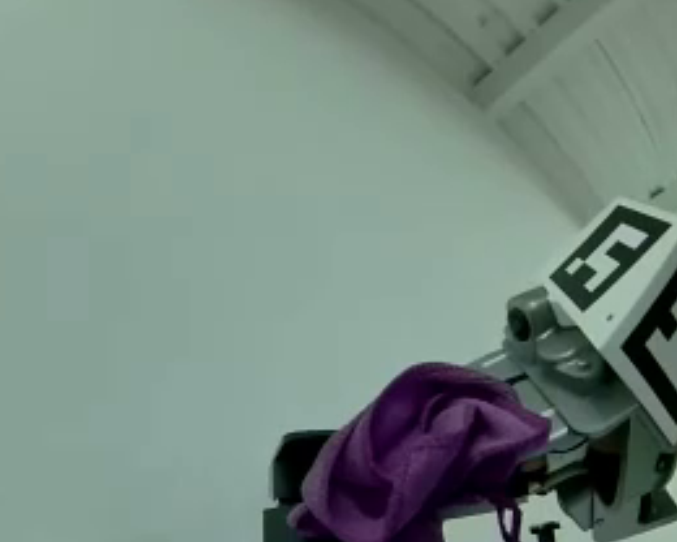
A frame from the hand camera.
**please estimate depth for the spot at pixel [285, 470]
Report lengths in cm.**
Approx. 19.3 centimeters.

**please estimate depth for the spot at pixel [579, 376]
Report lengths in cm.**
Approx. 18.0 centimeters.

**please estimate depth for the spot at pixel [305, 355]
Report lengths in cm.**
Approx. 33.6 centimeters.

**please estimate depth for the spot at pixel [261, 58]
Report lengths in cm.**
Approx. 67.8 centimeters.

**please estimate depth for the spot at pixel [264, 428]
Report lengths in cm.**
Approx. 26.7 centimeters.

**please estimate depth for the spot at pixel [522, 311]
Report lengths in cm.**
Approx. 20.6 centimeters.

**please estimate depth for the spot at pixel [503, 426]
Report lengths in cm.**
Approx. 14.5 centimeters.

